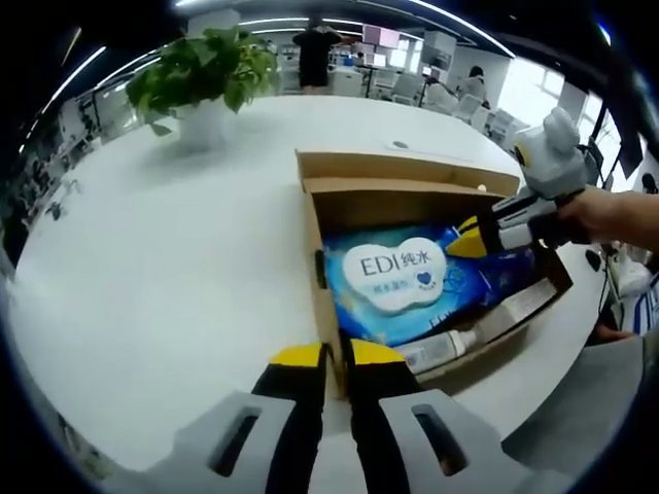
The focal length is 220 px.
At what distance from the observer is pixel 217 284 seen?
208mm

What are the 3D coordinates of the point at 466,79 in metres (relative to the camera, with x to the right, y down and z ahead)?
(2.016, -2.585, 2.192)

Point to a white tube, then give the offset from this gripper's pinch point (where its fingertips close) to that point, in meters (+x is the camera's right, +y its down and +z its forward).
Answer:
[453,340], offset (0.106, 0.035, 0.038)

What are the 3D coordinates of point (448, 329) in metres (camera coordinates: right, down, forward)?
(0.107, 0.082, 0.180)

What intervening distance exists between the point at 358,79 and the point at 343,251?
10.244ft

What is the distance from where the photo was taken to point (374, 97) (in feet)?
10.293

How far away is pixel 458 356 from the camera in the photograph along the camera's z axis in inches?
6.05

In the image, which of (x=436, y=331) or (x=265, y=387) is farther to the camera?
(x=436, y=331)

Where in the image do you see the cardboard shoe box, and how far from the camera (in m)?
(327, 298), 0.124 m

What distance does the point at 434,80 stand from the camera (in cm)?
245.6

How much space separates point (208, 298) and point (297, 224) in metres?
0.142

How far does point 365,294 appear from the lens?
18.6 cm

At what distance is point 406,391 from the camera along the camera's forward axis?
60 millimetres

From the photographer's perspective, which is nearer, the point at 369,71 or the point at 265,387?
the point at 265,387

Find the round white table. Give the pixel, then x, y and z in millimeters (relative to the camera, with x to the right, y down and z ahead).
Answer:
(154, 257), at (-244, 17, 215)

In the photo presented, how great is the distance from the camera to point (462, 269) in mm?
207

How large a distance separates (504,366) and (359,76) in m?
3.250

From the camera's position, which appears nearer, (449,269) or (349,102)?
(449,269)

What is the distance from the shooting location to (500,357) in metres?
0.175

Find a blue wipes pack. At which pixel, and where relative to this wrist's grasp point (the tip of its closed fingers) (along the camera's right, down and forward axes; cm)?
[396,273], offset (5.8, -2.4, 7.5)

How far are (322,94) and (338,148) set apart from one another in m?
2.490

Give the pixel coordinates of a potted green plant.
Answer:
[201,77]
